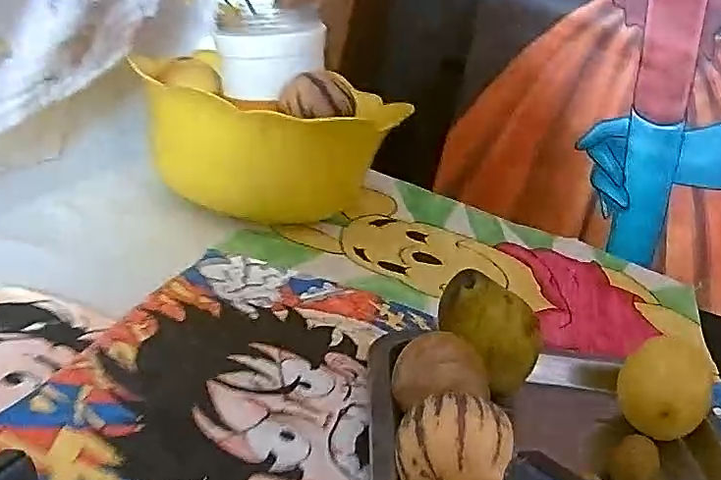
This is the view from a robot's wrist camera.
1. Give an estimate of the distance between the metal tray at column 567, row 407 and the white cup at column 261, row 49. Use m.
about 0.308 meters
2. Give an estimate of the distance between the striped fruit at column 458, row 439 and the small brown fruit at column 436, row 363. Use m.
about 0.063 meters
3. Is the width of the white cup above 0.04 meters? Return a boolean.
true
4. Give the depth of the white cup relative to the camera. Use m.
about 0.489 meters
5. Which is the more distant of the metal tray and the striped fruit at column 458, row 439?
the metal tray
